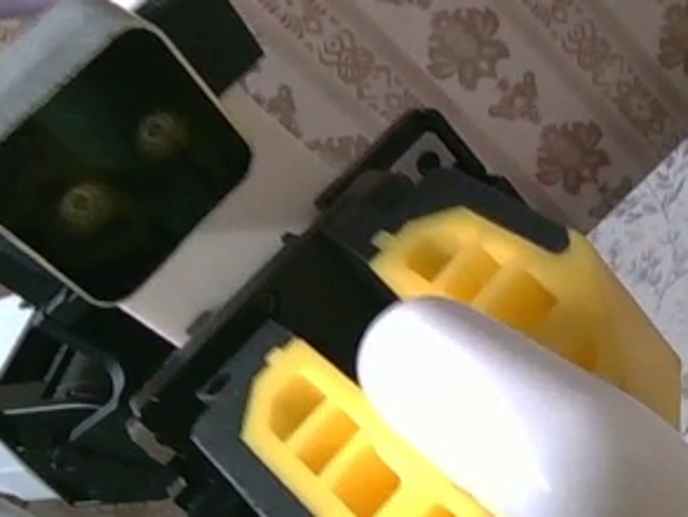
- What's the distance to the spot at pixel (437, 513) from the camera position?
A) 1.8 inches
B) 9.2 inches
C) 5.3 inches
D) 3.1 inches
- C)
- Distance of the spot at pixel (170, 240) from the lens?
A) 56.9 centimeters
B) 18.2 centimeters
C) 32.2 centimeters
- B)
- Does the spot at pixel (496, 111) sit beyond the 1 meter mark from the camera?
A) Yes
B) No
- B)
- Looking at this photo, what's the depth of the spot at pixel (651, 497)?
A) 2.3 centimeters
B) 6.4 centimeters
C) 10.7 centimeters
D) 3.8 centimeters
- C)
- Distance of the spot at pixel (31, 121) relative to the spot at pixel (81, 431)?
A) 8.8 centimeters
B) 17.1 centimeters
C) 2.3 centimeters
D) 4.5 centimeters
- B)
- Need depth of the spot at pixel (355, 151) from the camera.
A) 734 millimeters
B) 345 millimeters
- A)
